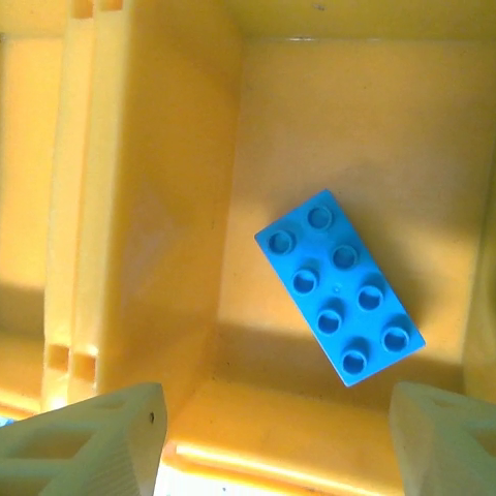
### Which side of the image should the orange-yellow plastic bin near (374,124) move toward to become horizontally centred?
left

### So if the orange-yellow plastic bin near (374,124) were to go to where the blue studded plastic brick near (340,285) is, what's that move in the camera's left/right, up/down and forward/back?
left: 0.015 m, down: 0.059 m, back: 0.014 m

